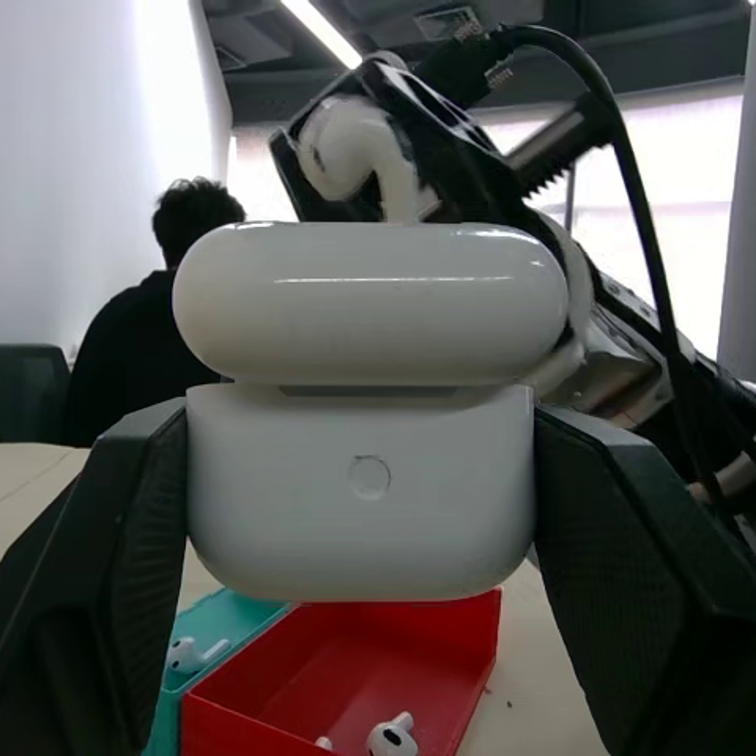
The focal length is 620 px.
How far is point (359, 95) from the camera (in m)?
0.187
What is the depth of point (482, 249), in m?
0.081
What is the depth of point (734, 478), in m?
0.237
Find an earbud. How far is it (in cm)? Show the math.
Location: (383, 733)
Opposite edges: (369, 733), (408, 733)
Span in pixels = 408 − 369 = 39 px
Physical span ≈ 1.4 cm
Depth = focal length × physical span / span in pixels = 620 × 1.4 / 39 = 22.3 cm
